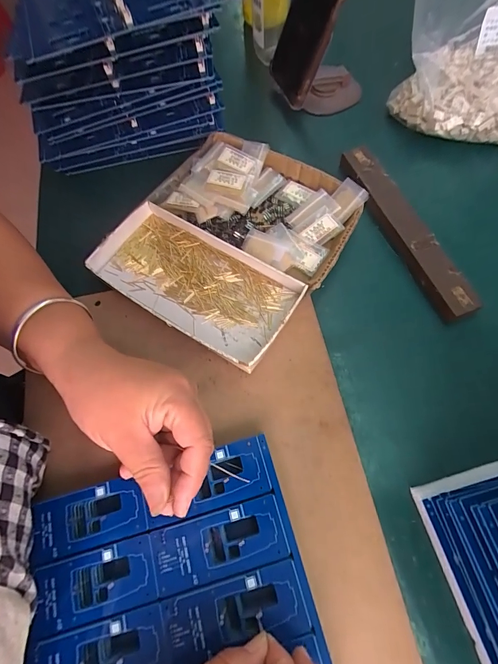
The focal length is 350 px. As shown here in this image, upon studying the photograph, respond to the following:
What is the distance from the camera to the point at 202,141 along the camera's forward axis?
1.315 ft

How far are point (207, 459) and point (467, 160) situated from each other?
41.2 centimetres

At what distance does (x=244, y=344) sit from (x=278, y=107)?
327mm

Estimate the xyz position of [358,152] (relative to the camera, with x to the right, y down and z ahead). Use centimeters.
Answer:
(11.5, -18.9, 36.6)

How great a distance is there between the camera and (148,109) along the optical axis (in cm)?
37.2

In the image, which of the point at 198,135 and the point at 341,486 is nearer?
the point at 341,486

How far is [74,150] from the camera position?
14.97 inches

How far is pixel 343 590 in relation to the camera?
0.24 metres

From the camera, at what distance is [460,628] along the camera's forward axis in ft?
0.75

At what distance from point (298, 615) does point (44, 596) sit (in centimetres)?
16.6

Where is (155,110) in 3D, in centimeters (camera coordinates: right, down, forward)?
(-10.0, -23.9, 37.4)

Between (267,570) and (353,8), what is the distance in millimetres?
499

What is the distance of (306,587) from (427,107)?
45.7 cm

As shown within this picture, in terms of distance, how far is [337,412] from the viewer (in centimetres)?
28.1

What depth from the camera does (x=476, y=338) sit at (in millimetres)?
311

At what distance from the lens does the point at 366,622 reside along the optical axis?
23.2 cm

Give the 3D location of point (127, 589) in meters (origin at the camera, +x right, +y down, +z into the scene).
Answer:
(-0.080, 0.169, 0.229)

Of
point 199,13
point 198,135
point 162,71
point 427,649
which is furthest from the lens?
point 198,135

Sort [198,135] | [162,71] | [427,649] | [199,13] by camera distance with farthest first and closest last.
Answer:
[198,135] > [162,71] > [199,13] > [427,649]

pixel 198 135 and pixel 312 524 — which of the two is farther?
pixel 198 135

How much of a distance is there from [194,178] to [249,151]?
0.209 feet

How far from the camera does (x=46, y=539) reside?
9.52 inches

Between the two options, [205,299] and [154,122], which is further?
[154,122]
